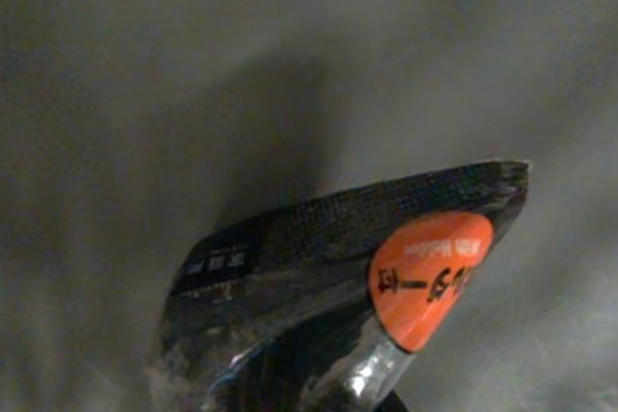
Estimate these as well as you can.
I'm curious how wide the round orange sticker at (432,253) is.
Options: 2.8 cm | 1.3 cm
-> 1.3 cm
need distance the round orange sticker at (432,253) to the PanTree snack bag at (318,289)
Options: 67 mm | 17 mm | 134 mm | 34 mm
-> 17 mm
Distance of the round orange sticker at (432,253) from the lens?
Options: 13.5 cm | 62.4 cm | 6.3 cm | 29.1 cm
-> 6.3 cm
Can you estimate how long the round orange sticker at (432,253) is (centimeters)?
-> 1.9 cm
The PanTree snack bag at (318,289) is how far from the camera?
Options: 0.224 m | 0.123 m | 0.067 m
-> 0.067 m
